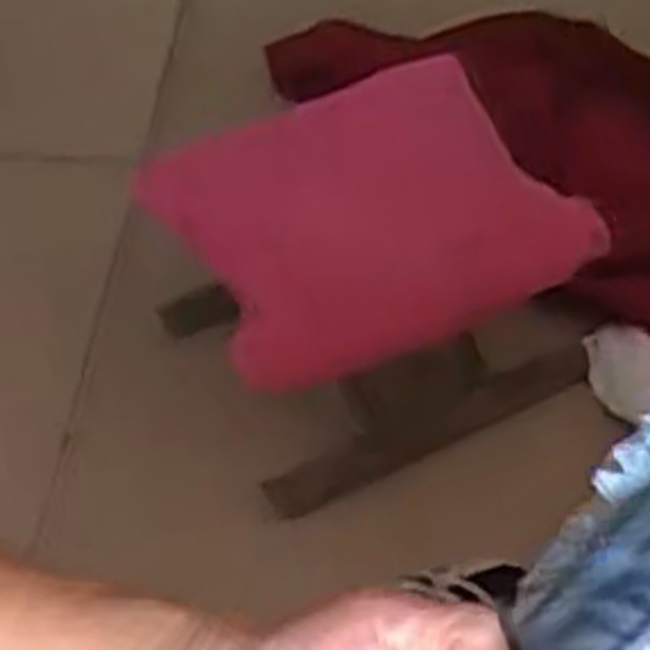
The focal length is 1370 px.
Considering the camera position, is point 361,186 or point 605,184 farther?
point 605,184

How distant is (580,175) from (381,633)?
790 millimetres

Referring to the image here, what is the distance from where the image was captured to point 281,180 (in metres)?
0.953

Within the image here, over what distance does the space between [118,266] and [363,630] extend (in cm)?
82.4

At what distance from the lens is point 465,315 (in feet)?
3.259

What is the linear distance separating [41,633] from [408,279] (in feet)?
2.042

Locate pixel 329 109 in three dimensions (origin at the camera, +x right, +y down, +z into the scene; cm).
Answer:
(0.3, -15.9, 100.7)

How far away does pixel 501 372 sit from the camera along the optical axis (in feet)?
3.533

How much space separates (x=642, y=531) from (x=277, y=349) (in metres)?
0.616

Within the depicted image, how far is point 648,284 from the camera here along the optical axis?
1.074 meters

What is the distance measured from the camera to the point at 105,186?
4.256ft

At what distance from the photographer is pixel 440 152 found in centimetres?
99.5

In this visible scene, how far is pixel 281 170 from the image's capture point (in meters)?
0.955

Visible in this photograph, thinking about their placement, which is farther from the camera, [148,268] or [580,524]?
[148,268]

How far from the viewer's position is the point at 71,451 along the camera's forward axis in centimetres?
114.2

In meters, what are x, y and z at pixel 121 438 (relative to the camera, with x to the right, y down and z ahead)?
(-0.169, 0.093, 1.151)

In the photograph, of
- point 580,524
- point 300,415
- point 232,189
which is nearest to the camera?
point 580,524

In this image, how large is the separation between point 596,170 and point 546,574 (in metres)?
0.766

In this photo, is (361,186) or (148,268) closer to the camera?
(361,186)

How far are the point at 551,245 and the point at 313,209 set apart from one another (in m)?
0.174

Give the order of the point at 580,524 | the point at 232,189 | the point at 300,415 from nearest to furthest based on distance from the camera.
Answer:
the point at 580,524 → the point at 232,189 → the point at 300,415

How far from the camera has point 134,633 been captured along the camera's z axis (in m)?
0.384

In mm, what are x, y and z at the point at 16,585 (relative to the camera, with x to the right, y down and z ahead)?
(-85, 71, 387)
